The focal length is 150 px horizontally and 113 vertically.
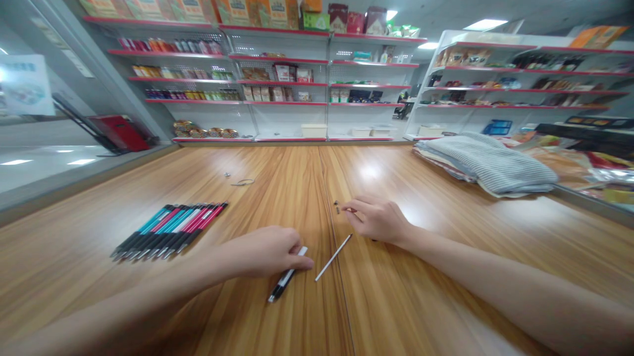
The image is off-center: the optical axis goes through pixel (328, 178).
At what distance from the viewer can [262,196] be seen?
1.231 ft

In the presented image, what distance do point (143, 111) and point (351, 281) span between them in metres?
3.54

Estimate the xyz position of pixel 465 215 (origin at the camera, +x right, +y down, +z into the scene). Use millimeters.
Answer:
(294, 105, 331)

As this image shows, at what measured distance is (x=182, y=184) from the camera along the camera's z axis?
16.19 inches

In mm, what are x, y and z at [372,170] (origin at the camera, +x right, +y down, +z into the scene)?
(144, -36, 514)

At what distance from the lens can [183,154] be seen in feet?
2.01

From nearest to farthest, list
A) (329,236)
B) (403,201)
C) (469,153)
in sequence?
(329,236) → (403,201) → (469,153)

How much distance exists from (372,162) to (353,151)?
0.470 feet

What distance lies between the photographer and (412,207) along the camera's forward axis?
351 millimetres

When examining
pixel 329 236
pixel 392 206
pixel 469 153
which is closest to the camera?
pixel 392 206

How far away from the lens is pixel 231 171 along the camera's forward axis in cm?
48.4

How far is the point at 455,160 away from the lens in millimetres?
482

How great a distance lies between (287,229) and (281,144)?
637 mm

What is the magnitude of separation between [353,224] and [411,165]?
43.9cm

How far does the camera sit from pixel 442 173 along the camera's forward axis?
0.51m

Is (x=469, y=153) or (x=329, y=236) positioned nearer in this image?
(x=329, y=236)

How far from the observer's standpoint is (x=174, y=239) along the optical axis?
257 millimetres

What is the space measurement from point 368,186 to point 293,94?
8.131ft

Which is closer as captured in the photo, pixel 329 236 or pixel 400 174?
pixel 329 236

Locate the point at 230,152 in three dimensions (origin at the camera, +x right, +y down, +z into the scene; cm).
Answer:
(-40.9, -14.3, 63.6)

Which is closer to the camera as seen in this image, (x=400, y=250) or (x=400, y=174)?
(x=400, y=250)

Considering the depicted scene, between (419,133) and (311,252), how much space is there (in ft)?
11.50

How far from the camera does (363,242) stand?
0.27 meters
